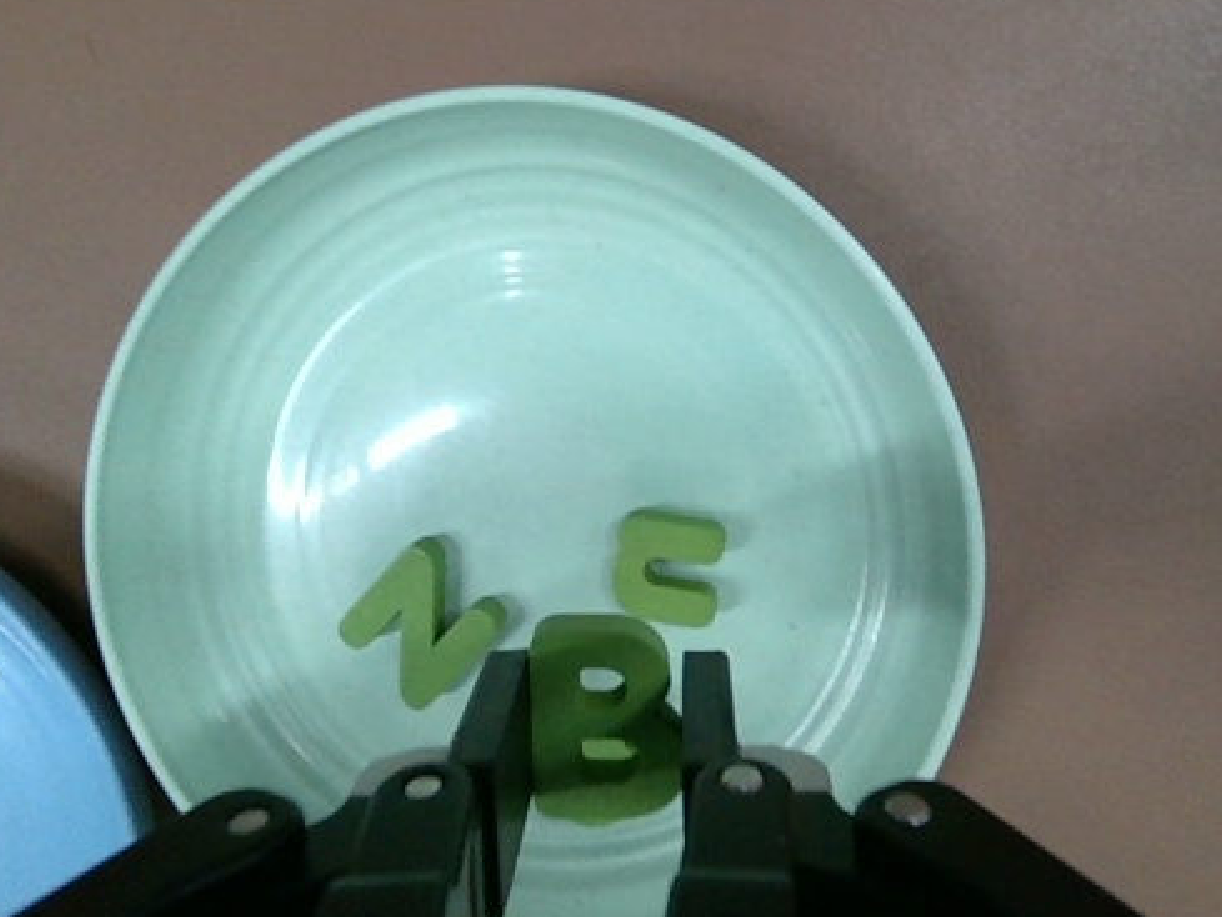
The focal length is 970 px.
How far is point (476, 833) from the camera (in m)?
0.11
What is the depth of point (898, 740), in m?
0.20
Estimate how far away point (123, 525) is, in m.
0.22
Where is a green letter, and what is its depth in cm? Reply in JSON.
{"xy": [606, 730], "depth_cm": 14.8}
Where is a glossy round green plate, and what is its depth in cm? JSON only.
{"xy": [501, 318], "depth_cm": 22.5}
